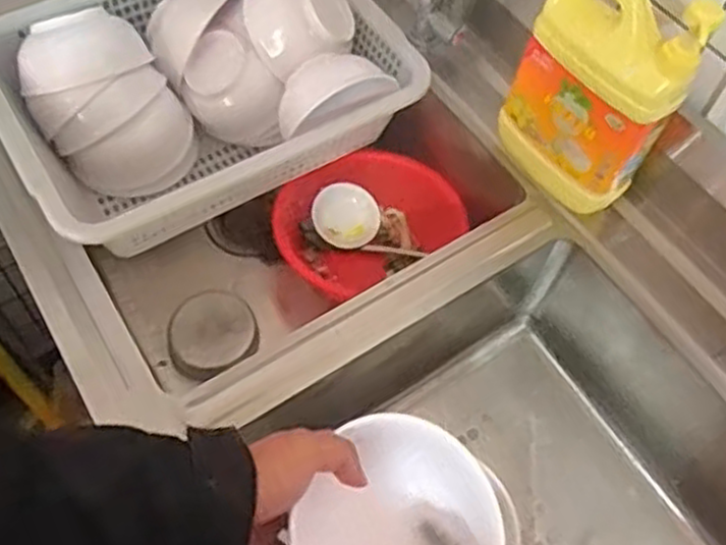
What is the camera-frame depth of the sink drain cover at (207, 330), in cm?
84.9
